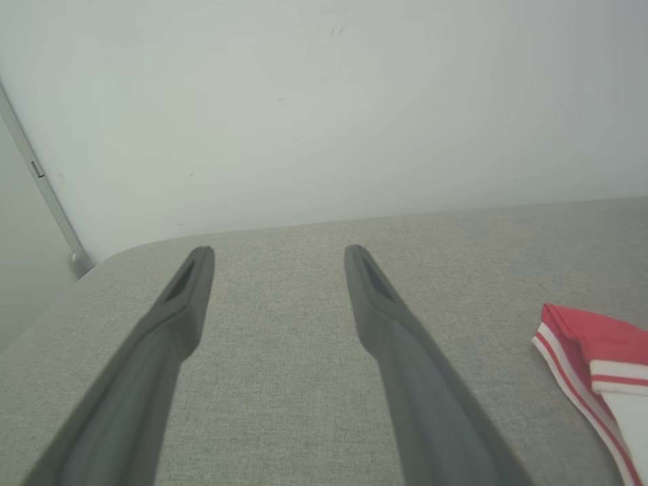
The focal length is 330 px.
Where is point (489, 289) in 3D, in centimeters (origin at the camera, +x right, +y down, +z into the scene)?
(15.0, 4.2, 31.1)

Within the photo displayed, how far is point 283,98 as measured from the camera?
0.576 metres

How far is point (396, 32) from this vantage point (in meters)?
0.522

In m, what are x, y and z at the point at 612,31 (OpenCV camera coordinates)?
(0.450, -0.329, 0.512)

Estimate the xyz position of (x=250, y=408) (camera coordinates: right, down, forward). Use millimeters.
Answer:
(-51, 116, 229)

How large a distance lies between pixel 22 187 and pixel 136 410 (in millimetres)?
836

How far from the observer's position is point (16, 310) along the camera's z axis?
23.76 inches

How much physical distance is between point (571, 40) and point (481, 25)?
14.3 cm

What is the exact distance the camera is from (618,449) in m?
0.189

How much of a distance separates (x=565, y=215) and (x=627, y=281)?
0.142 m

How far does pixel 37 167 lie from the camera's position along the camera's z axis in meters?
0.651

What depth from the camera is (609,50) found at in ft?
1.720

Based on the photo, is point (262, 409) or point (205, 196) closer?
point (262, 409)

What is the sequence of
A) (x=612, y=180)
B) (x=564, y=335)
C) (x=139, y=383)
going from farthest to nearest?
(x=612, y=180) → (x=564, y=335) → (x=139, y=383)

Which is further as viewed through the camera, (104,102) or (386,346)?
(104,102)

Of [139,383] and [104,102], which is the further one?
[104,102]

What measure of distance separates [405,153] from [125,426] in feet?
2.045

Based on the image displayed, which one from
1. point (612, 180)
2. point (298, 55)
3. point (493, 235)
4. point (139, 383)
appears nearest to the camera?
point (139, 383)

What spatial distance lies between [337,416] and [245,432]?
0.062 metres

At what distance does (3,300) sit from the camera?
57.6 cm

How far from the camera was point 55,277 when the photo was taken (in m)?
0.698

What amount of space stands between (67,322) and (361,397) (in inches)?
13.18

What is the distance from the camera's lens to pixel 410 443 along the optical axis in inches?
2.50
